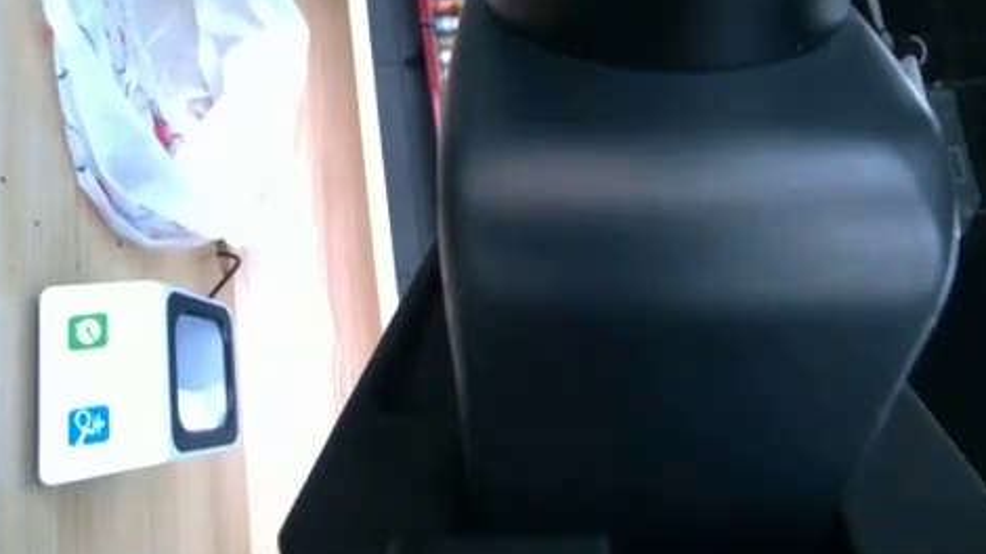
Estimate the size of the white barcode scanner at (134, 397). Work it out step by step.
Physical size ~ 9.3 cm
Endpoints: (127, 281), (139, 467)
Size in pixels = sqrt((139 - 127)**2 + (467 - 281)**2) = 186 px
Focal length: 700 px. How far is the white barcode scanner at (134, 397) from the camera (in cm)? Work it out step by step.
Distance from the camera = focal length * physical size / size in pixels = 700 * 9.3 / 186 = 35.0 cm
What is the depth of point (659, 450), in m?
0.062
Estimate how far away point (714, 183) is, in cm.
5.0
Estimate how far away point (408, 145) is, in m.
0.754
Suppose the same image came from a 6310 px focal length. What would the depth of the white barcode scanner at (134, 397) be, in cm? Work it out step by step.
Distance from the camera = focal length * physical size / size in pixels = 6310 * 9.3 / 186 = 315.5 cm
